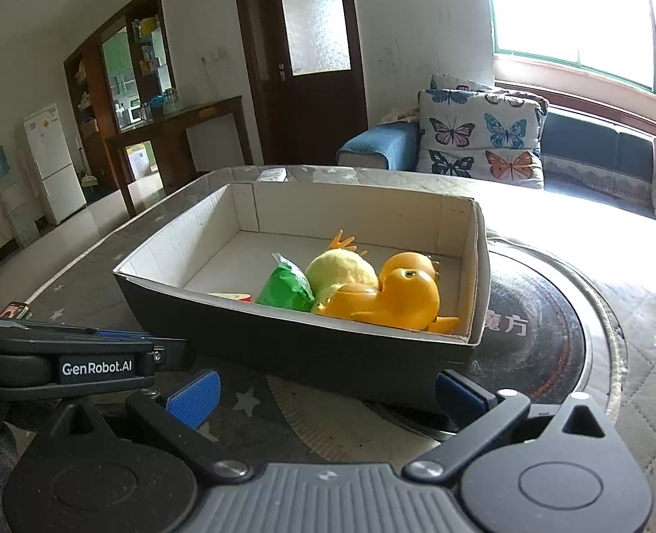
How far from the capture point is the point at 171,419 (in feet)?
0.231

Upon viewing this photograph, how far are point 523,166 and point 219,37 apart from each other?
7.298 ft

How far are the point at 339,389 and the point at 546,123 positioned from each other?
1.782m

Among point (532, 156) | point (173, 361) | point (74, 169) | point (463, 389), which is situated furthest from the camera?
point (74, 169)

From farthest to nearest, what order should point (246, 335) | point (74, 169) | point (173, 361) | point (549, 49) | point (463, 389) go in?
point (74, 169), point (549, 49), point (246, 335), point (173, 361), point (463, 389)

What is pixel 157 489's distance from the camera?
42mm

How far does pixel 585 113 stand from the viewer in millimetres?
1375

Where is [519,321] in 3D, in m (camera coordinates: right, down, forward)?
(0.164, 0.045, 0.250)

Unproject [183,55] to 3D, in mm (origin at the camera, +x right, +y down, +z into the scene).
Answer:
(-1174, -1768, 2170)

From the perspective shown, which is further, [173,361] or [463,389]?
[173,361]

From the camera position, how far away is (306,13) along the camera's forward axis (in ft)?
6.366

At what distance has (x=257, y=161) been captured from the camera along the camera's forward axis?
2537mm

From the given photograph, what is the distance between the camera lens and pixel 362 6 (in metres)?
1.523

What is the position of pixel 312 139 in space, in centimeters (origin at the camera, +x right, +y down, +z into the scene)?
(-11.5, -95.3, 238.3)

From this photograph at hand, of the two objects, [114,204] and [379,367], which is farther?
[114,204]

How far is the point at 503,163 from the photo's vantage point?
130.1 centimetres

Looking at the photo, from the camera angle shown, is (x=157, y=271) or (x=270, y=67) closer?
(x=157, y=271)

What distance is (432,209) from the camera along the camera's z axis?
0.312 meters

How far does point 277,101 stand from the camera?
7.644 feet

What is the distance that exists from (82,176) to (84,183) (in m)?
0.192

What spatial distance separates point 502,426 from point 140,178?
166.55 inches

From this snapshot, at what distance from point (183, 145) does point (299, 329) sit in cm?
298.7

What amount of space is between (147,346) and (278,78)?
8.605 feet
